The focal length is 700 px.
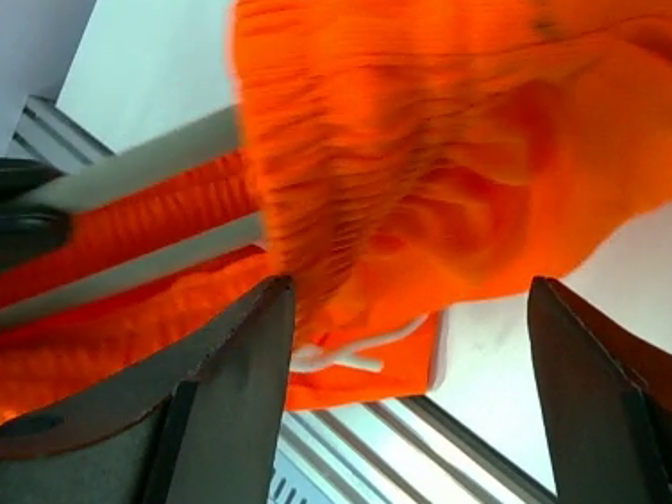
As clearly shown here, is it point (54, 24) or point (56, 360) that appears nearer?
point (56, 360)

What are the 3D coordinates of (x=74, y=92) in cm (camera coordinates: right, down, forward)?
(-25.4, -15.7, 70.6)

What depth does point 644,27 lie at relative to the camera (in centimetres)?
13.2

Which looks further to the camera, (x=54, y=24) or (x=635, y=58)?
(x=54, y=24)

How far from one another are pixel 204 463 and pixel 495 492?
0.36m

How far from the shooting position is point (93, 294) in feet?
0.61

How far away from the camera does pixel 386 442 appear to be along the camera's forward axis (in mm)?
467

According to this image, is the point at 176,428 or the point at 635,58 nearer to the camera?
the point at 176,428

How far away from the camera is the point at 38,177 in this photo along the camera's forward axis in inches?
6.31

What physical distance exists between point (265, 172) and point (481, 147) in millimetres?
49

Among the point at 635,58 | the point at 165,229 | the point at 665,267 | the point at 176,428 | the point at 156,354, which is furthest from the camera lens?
the point at 665,267

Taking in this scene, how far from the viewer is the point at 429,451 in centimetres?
44.7

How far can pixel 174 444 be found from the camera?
84mm

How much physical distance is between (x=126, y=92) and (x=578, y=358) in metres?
0.62

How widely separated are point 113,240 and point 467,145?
86mm

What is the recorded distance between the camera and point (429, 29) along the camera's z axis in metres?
0.12

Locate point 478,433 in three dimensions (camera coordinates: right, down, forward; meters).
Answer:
(0.087, 0.110, 0.427)

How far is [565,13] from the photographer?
0.396 ft

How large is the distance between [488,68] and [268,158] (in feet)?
0.14

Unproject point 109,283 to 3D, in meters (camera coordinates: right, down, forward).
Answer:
(-0.056, 0.007, 0.183)

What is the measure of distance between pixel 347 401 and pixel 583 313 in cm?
34.9

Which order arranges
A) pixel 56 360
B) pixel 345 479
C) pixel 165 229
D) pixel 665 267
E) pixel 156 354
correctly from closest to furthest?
pixel 156 354
pixel 165 229
pixel 56 360
pixel 665 267
pixel 345 479

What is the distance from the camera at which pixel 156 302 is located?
0.682ft
